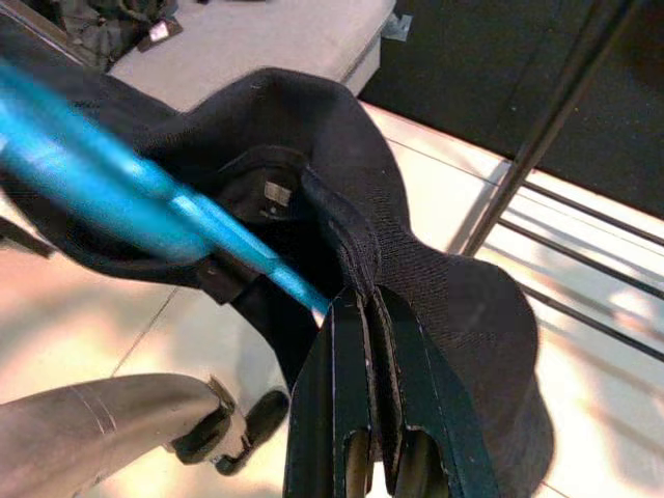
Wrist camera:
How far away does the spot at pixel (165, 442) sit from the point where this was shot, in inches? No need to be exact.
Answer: 18
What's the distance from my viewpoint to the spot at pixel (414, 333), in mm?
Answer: 84
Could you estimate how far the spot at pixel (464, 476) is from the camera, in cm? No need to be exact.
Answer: 6
